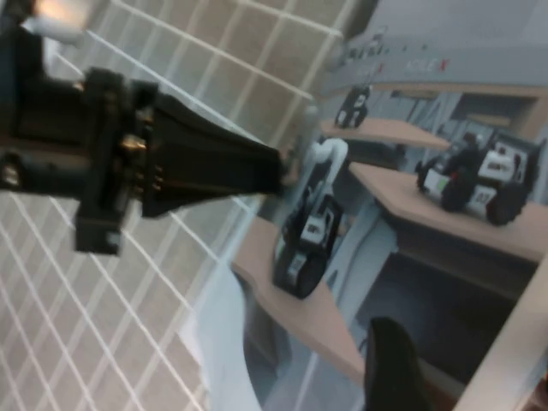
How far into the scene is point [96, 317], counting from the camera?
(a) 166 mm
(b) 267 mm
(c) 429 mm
c
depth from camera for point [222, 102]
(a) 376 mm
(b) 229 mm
a
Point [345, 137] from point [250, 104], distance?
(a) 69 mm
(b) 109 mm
b
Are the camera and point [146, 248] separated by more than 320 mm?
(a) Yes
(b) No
a
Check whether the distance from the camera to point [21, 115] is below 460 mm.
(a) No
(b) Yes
b
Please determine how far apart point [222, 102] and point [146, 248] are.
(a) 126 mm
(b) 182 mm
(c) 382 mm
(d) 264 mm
a
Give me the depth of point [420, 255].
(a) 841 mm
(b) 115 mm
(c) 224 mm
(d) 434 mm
c
